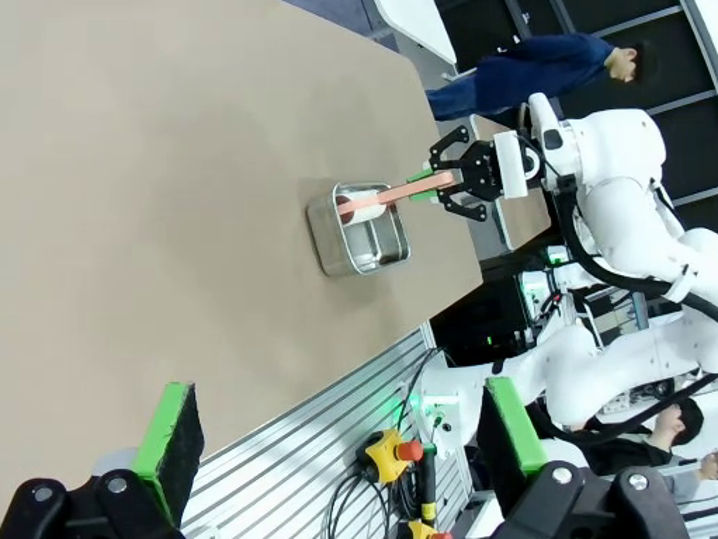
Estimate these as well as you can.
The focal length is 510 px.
<question>Distance of the point at (470, 204) relative to the point at (477, 371) (inches)?</question>
<answer>20.7</answer>
<question>From the point at (502, 230), how far is the point at (418, 152) (inches)?</question>
<answer>42.0</answer>
<question>What's the straight distance from the point at (100, 61) over to the point at (229, 379) (inches)?</question>
<answer>14.0</answer>
<question>How far into the scene is the point at (418, 152), counting from the camera (inches)?</question>
<answer>42.9</answer>
<question>For this image, determine the depth of the point at (502, 230). I need it in inches.</question>
<answer>80.6</answer>
<question>Is the point at (531, 31) farther from the camera than the point at (477, 371)?</question>
<answer>yes</answer>
<question>Estimate how far from the lens the point at (100, 61) is. I need it in inches.</question>
<answer>17.4</answer>
<question>Okay, the point at (470, 204) versus the point at (229, 379): which one's closer to the camera?</question>
<answer>point at (229, 379)</answer>
